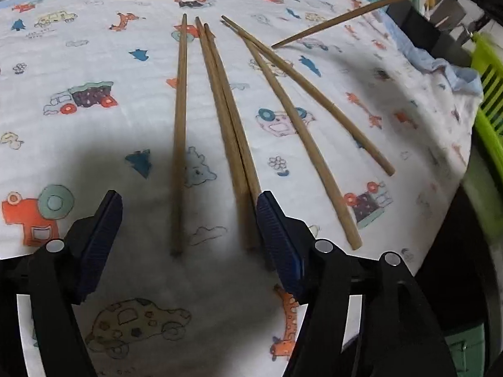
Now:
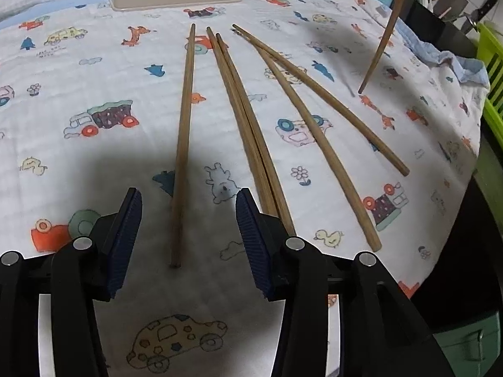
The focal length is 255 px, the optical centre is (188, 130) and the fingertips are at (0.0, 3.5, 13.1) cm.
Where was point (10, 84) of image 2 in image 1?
out of view
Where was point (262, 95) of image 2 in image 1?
[244, 84]
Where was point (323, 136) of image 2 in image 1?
[305, 129]
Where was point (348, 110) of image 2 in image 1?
[334, 106]
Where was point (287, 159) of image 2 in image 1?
[265, 148]
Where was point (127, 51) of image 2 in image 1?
[113, 35]
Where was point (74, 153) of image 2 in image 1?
[51, 130]
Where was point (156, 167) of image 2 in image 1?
[131, 148]
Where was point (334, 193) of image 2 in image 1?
[313, 186]
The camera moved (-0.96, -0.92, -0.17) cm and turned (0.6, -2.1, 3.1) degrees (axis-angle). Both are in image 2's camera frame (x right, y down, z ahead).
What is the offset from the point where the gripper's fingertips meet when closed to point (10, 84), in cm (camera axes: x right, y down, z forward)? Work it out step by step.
Match in image 1: out of view, so can't triangulate
Estimated depth ≈ 19.1 cm
Right of the camera ≈ -16.6 cm
Down from the camera ≈ -4.3 cm
From the fingertips = (right, down, depth) − fingertips = (-16.6, -4.3, 19.1) − (0.0, 3.5, 13.1) = (-16.6, -7.8, 6.0) cm
Between the fingers? no
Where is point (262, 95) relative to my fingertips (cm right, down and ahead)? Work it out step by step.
Match in image 1: (244, 84)
Lens distortion: small
Without the rotation = (244, 84) rotated by (-0.6, 2.1, -3.1) degrees = (251, 83)
Disparity in y = 83 − 95 = -12 px
Pixels from centre = 83 − 130 = -47 px
Depth = (focal length × move down − pixels from centre × move ahead) ÷ disparity = (255 × (-0.92) − (-47) × (-0.17)) ÷ (-12) = (-234.6 − 7.99) ÷ (-12) = -242.59 ÷ (-12) = 20.2 cm
Right of the camera ≈ 6.0 cm
Down from the camera ≈ -2.9 cm
From the fingertips = (right, down, depth) − fingertips = (6.0, -2.9, 20.2) − (0.0, 3.5, 13.1) = (6.0, -6.4, 7.1) cm
Between the fingers? no
